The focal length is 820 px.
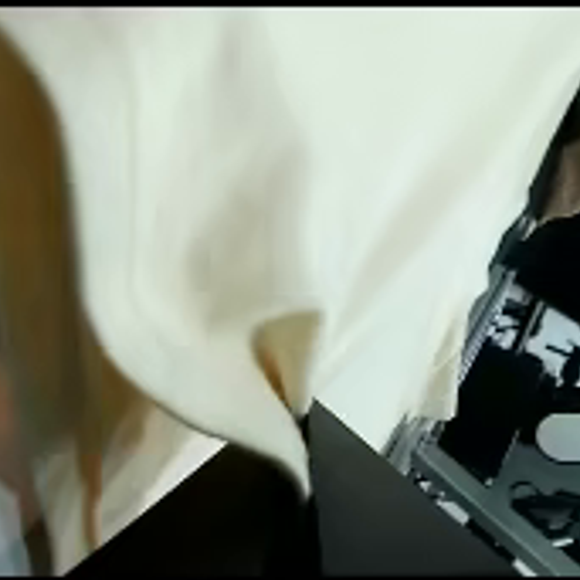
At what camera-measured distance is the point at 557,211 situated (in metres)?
1.002

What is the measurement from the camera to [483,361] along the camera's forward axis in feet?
2.824

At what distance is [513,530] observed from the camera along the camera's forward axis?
679 mm

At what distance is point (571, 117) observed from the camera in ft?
2.959

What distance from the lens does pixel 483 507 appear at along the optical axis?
0.688m

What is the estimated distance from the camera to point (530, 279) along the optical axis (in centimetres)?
184.2

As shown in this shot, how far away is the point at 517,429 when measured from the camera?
83.8 centimetres
